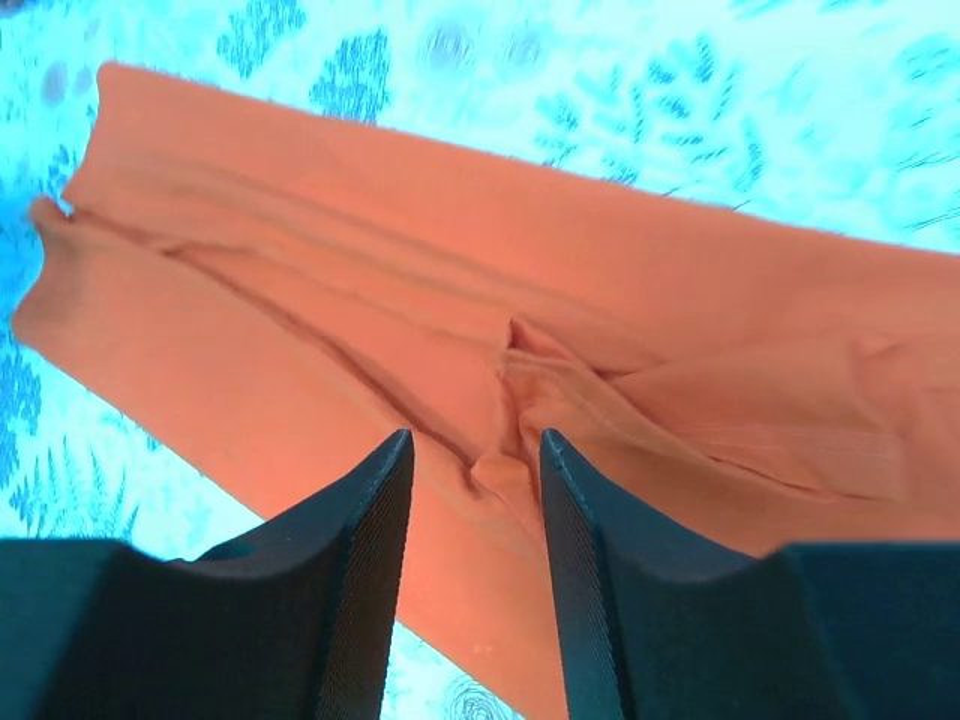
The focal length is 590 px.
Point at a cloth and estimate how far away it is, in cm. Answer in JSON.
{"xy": [285, 285], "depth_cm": 32.0}
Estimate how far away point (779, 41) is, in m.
0.22
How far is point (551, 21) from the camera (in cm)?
26.4
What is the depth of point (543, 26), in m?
0.27
